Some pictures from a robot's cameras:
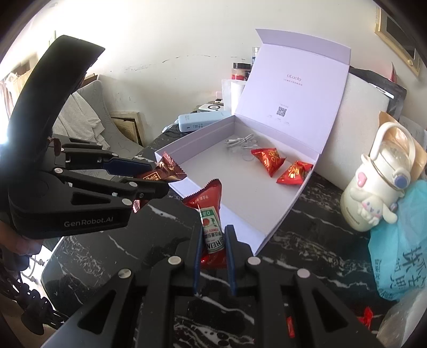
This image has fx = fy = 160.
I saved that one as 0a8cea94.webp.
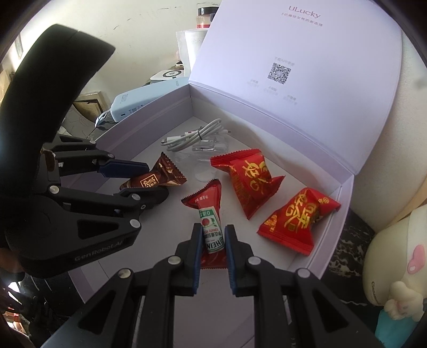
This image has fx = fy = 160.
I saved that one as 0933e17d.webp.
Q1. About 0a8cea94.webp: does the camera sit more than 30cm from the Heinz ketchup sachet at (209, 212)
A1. Nope.

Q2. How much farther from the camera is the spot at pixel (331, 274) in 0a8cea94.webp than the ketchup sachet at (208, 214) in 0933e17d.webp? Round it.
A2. 5cm.

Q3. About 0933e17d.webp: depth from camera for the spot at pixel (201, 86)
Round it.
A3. Roughly 18cm.

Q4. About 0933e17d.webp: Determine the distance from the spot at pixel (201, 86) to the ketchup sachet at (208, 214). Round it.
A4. Roughly 16cm.

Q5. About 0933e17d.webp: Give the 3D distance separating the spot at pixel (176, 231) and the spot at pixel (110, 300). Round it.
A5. Roughly 10cm.

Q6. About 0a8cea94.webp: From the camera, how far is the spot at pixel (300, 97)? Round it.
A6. Roughly 27cm.

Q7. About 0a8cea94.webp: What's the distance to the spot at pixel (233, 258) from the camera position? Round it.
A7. Roughly 8cm.

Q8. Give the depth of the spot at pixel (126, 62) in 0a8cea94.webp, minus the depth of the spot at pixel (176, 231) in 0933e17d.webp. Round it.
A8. 45cm.

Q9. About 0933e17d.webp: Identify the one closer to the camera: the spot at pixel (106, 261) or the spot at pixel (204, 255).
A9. The spot at pixel (204, 255).

